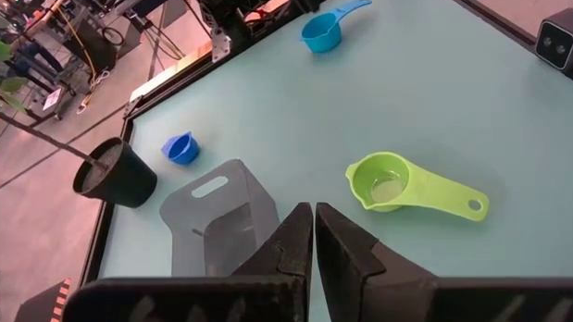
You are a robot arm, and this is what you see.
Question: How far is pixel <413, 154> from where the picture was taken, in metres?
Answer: 0.360 metres

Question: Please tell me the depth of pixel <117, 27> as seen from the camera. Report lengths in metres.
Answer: 4.881 metres

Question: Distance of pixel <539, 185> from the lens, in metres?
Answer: 0.279 metres

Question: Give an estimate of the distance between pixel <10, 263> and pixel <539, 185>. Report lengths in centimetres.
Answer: 374.6 centimetres

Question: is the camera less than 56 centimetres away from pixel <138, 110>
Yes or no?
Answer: No

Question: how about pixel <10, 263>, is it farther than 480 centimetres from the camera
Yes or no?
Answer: No

